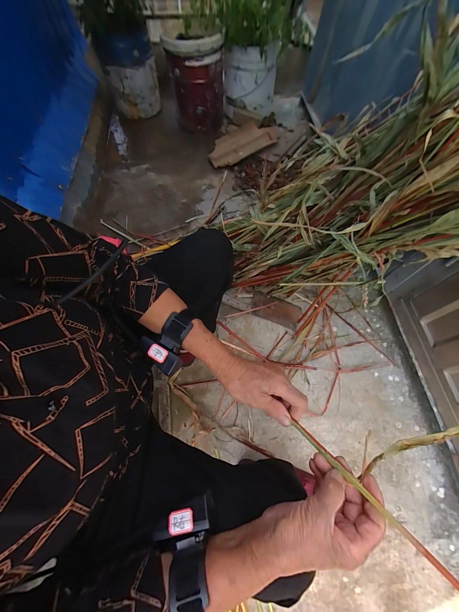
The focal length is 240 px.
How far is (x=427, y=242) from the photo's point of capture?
1.671 feet

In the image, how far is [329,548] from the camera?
0.757 feet

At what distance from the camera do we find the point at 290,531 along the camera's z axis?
240mm

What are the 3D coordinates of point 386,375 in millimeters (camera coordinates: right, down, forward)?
(522, 232, 807)

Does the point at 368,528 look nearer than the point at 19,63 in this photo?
Yes

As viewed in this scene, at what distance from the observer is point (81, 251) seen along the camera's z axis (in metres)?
0.289

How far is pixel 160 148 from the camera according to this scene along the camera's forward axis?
1.294 meters

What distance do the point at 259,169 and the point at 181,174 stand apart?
15.52 inches

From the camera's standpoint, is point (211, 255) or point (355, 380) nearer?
point (211, 255)

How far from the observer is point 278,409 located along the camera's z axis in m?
0.331

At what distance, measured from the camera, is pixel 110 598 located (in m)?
0.228

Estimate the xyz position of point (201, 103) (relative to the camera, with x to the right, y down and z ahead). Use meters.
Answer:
(-0.131, -0.946, 1.140)

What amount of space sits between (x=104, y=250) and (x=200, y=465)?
1.086ft

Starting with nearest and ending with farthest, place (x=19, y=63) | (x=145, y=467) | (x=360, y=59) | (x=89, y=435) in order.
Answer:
(x=89, y=435) < (x=145, y=467) < (x=19, y=63) < (x=360, y=59)

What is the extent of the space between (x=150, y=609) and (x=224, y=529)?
9.2cm

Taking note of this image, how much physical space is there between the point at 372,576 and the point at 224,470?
2.110 ft

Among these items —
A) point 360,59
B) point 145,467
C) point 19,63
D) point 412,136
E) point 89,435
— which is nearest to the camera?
point 89,435

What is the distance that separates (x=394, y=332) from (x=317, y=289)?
302 mm

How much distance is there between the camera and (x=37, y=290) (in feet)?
0.845

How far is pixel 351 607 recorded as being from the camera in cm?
59.5

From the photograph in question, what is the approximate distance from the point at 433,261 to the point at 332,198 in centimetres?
34.3

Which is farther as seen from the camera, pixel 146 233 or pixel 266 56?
pixel 266 56

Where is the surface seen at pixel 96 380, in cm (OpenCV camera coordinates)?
(-14.0, 7.8, 25.5)
